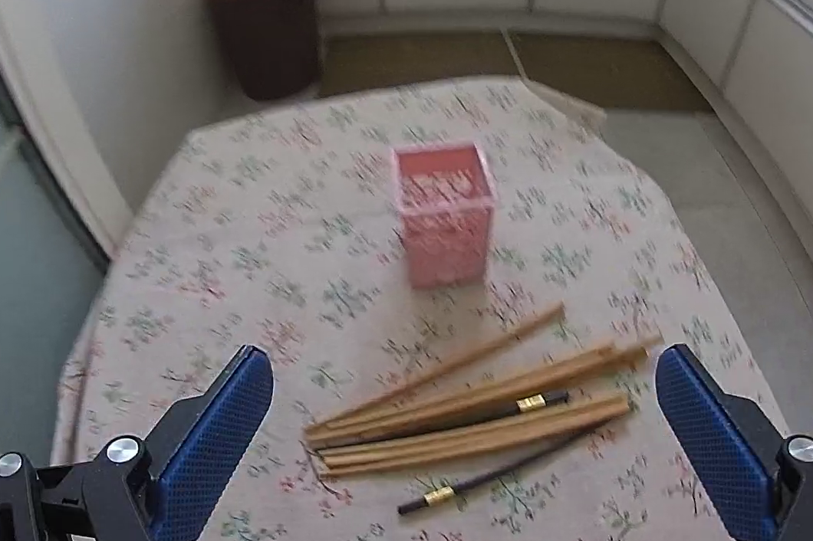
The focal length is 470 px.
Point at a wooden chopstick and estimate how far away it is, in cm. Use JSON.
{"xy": [597, 413], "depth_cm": 33.7}
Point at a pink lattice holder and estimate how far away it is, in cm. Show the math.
Location: (443, 185)
Edge pixels: (439, 145), (455, 282)
Span in the image = sqrt((455 - 439)^2 + (282 - 145)^2) = 138 px
Real span ≈ 11.7 cm
Distance from the camera = focal length * real span / span in the image = 470 * 11.7 / 138 = 39.8 cm
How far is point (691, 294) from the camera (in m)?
0.42
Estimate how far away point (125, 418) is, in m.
0.30
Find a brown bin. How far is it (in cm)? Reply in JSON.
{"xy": [264, 4], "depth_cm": 84.5}
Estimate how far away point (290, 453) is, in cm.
30.8
